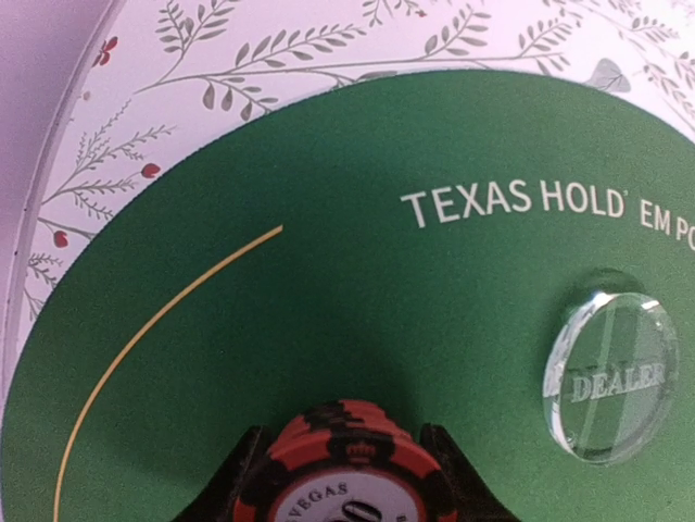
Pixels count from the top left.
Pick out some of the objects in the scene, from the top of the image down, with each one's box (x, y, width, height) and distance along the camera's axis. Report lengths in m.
- green poker mat: [2, 72, 693, 450]; 0.107 m
- clear dealer button: [543, 291, 136, 173]; 0.097 m

